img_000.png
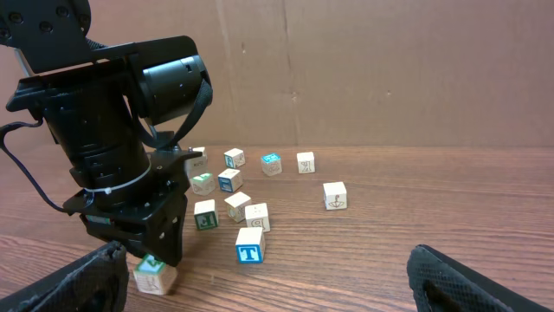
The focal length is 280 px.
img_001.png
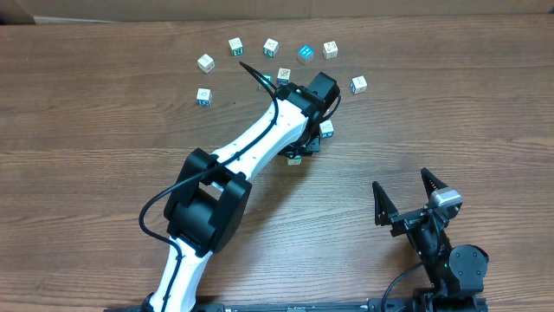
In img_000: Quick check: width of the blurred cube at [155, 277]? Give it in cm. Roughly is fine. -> From the image, the width of the blurred cube at [155, 277] is estimated at 4cm.
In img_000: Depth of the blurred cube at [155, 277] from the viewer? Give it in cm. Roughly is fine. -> Seen from the camera, the blurred cube at [155, 277] lies at a depth of 29cm.
